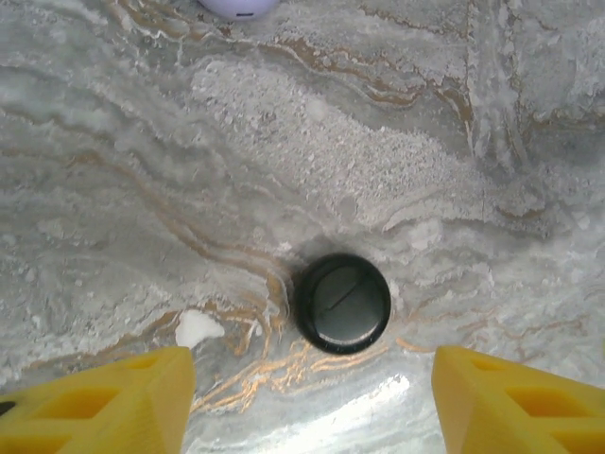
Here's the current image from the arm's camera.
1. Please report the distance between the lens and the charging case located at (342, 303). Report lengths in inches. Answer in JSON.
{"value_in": 6.9}
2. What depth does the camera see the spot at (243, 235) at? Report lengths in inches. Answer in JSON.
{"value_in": 7.2}
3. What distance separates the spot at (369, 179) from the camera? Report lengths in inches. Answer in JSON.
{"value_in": 8.1}
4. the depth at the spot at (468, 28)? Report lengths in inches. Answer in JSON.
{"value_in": 9.2}
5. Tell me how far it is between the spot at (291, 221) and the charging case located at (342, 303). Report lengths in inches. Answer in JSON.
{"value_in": 1.9}
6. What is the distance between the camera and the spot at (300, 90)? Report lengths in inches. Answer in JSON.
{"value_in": 7.8}
